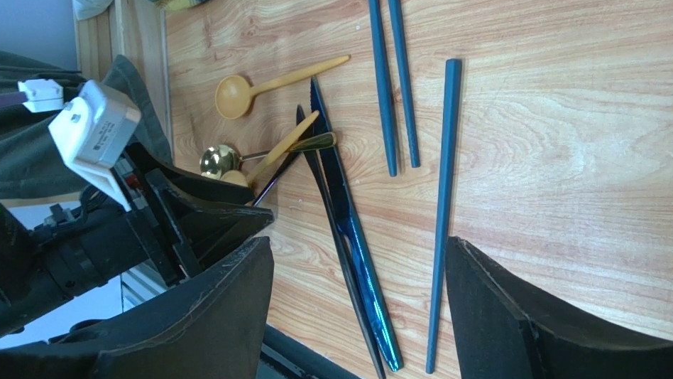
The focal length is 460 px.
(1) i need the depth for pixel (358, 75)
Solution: about 31.3 centimetres
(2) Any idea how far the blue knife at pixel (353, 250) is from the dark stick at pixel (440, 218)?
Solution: about 8.4 centimetres
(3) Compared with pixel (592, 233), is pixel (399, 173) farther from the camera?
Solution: yes
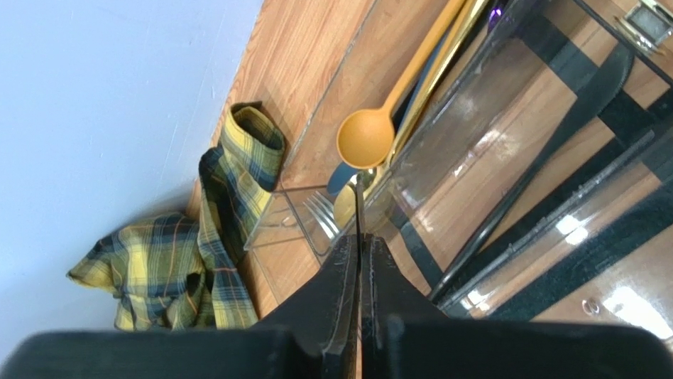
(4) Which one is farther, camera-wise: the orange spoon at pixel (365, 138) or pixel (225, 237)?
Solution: pixel (225, 237)
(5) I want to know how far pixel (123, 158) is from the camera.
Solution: about 55.1 centimetres
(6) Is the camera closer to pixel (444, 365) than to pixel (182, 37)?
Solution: yes
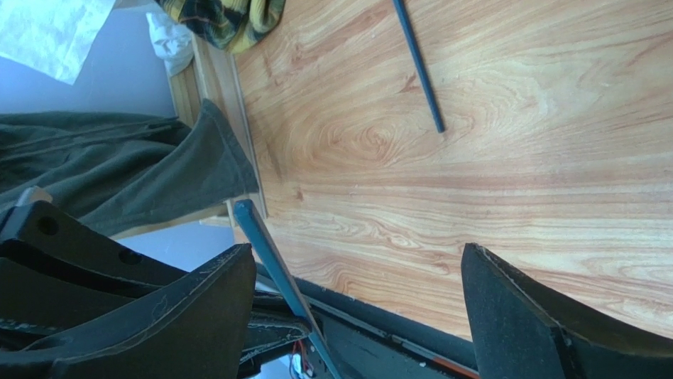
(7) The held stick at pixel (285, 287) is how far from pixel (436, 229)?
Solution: about 19.7 centimetres
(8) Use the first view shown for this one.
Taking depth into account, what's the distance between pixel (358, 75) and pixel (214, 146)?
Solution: about 20.3 centimetres
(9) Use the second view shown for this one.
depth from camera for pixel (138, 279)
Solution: about 61.0 centimetres
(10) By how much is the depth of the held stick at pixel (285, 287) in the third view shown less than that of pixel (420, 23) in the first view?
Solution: 8.2 centimetres
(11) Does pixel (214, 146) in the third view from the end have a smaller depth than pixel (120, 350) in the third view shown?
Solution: no
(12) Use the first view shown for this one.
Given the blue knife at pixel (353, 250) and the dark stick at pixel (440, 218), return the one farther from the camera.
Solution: the blue knife
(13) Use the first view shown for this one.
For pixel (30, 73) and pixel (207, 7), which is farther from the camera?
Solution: pixel (30, 73)
